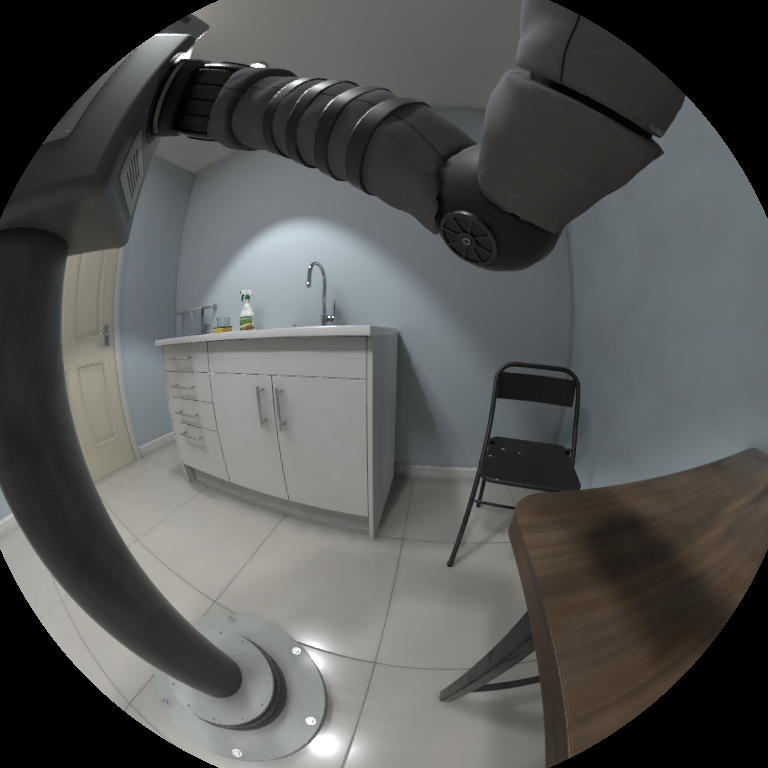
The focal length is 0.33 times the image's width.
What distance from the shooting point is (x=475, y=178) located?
10.2cm

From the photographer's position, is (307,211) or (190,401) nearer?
(190,401)

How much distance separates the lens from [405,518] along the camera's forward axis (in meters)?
1.14

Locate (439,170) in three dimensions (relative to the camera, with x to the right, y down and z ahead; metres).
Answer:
(0.035, -0.134, 0.116)

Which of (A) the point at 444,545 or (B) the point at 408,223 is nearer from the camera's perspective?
(A) the point at 444,545

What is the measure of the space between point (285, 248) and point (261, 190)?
2.005ft

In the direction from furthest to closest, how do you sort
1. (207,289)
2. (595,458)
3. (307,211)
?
(207,289)
(307,211)
(595,458)

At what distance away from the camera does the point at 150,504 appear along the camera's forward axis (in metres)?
0.90

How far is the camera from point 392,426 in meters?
1.35

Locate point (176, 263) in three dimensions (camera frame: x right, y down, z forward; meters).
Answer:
(-1.863, -1.082, 1.533)

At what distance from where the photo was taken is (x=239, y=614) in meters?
0.48

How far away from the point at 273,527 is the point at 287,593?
0.40m

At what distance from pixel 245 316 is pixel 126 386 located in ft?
3.99

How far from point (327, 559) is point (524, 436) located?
1250 mm

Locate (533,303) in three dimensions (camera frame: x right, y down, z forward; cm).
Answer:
(82.6, -44.5, 117.5)

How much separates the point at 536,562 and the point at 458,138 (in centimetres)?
30.2

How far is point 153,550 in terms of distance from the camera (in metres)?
0.62

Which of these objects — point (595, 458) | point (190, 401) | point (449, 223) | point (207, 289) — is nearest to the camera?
point (449, 223)

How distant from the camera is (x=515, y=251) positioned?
123 mm

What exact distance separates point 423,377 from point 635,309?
1.12 m

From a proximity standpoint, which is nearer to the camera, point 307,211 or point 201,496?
point 201,496

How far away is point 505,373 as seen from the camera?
3.333 feet

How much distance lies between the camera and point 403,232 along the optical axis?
122.9cm
